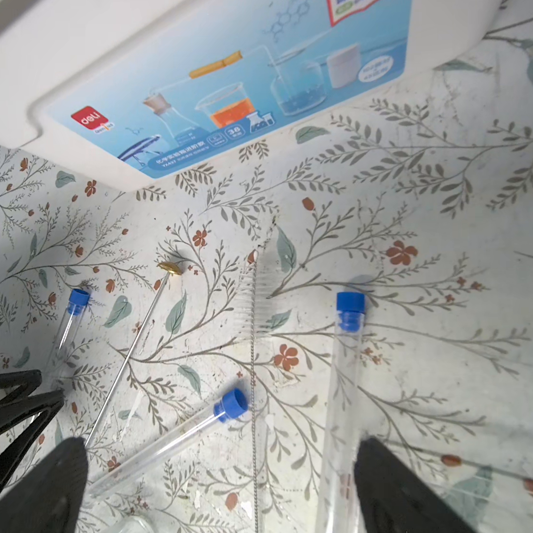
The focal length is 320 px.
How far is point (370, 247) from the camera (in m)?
0.195
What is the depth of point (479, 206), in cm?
17.3
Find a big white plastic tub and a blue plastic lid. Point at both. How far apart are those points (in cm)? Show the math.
Big white plastic tub: pixel (80, 78), depth ≈ 15.5 cm
Blue plastic lid: pixel (230, 408), depth ≈ 20.5 cm
Difference in the image plane ≈ 18.4 cm
Depth difference = 20.5 − 15.5 = 5.0 cm
Total distance = √(difference in the image plane² + depth difference²) = √(18.4² + 5.0²) = 19.1 cm
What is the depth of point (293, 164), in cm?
22.7
